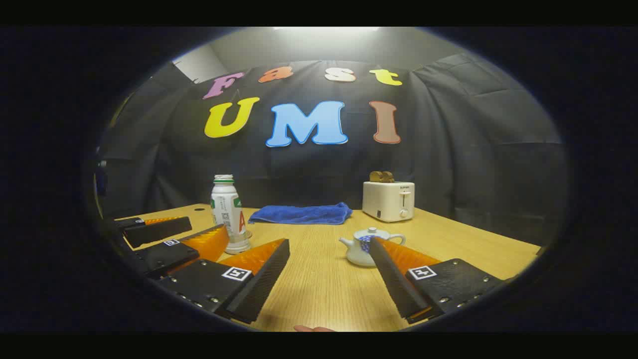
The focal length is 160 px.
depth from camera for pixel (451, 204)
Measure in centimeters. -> 57.5 centimeters.
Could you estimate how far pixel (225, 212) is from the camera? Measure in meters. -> 0.254 meters.
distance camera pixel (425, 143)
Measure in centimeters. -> 69.2 centimeters.
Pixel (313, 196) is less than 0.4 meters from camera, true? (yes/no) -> No.
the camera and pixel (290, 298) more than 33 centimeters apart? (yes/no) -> No.
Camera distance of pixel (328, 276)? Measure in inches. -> 8.6 inches.
